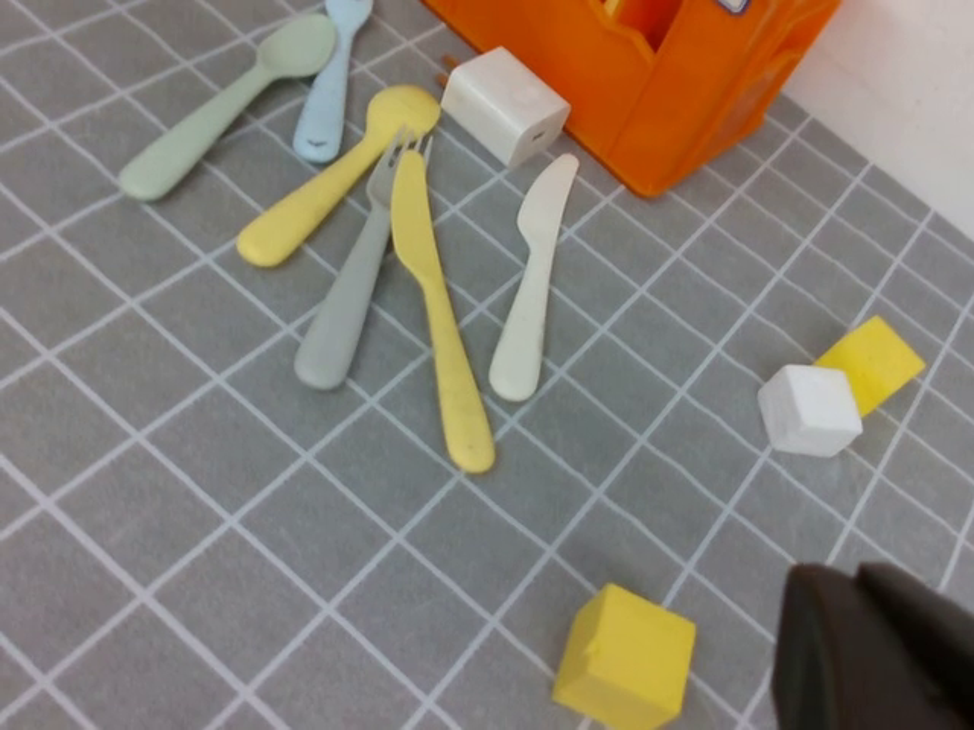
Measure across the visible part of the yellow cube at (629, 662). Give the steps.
Real size: about 4.7 cm
Edge pixels: (566, 641), (686, 681)
Size in the image = sqrt((686 - 566)^2 + (681 - 641)^2) = 126 px
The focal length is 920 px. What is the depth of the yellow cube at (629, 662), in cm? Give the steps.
Distance = focal length * real size / size in the image = 920 * 4.7 / 126 = 34.3 cm
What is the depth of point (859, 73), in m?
0.59
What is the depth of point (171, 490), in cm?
34.5
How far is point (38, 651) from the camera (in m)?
0.30
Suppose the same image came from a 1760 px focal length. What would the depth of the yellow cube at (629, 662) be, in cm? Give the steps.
Distance = focal length * real size / size in the image = 1760 * 4.7 / 126 = 65.7 cm
